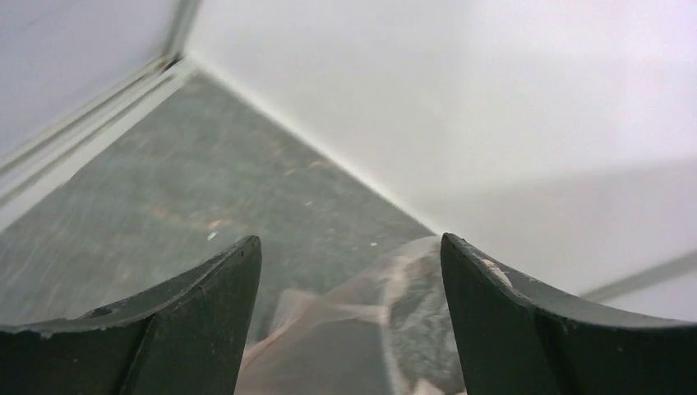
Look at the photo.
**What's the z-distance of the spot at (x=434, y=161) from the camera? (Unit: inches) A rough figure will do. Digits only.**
31

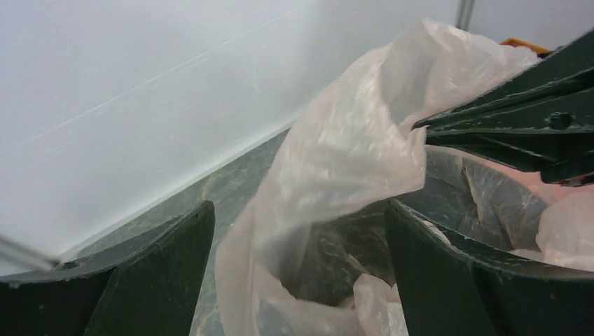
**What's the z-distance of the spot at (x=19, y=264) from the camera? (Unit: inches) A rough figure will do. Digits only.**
23

